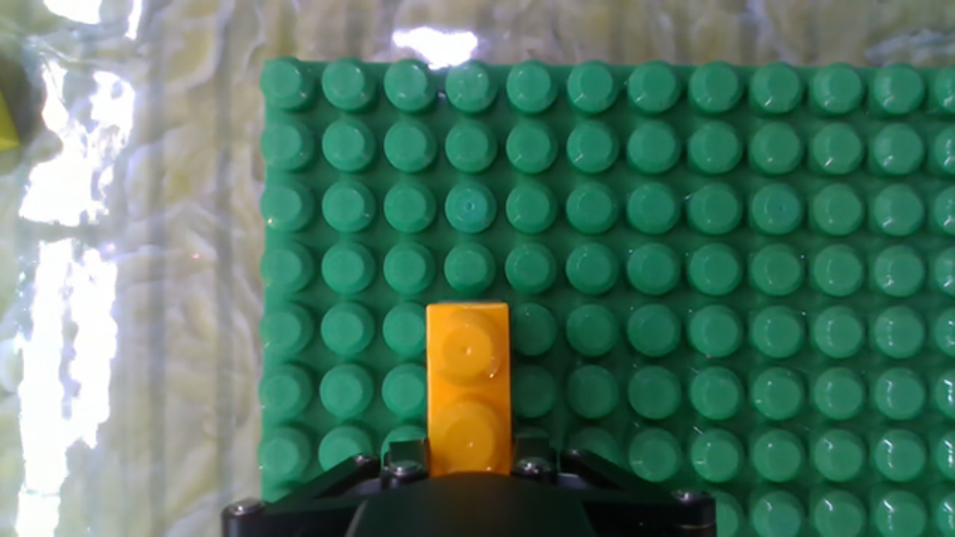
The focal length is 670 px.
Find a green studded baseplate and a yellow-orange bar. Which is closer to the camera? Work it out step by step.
Green studded baseplate: pixel (697, 211), depth: about 34.6 cm
Yellow-orange bar: pixel (469, 327), depth: about 23.5 cm
Depths: 23.5 < 34.6
Closer: yellow-orange bar
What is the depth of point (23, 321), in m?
0.402
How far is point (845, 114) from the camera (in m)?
0.352
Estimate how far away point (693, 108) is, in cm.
35.2
